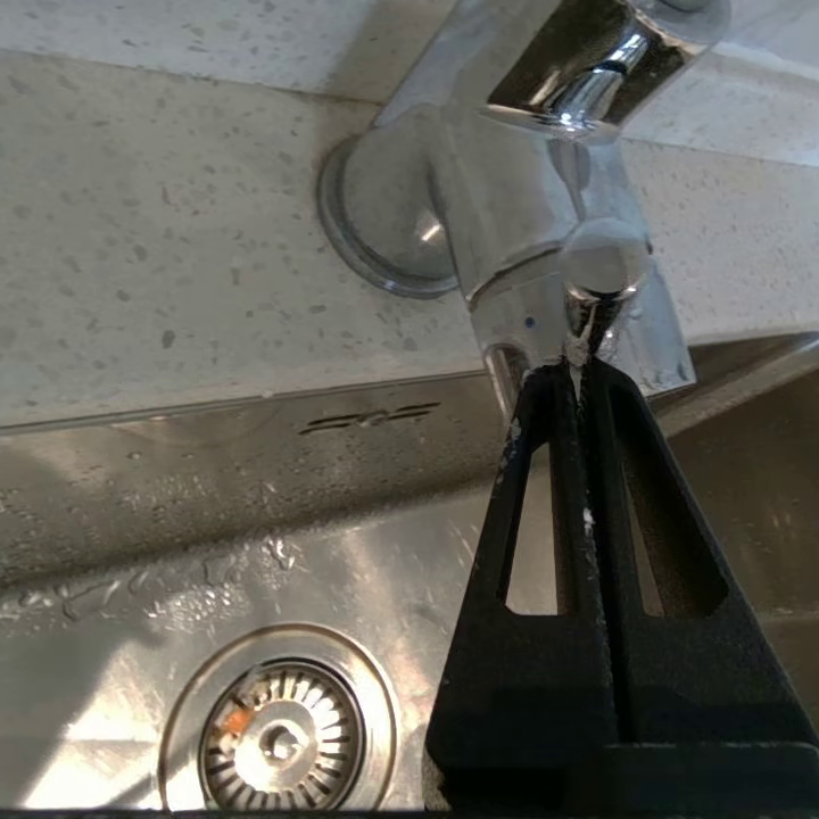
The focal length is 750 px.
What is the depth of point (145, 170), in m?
0.193
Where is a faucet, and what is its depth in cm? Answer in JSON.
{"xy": [479, 203], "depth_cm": 17.1}
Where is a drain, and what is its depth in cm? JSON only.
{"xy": [281, 731], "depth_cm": 37.2}
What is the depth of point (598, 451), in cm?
10.9
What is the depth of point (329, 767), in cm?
38.0
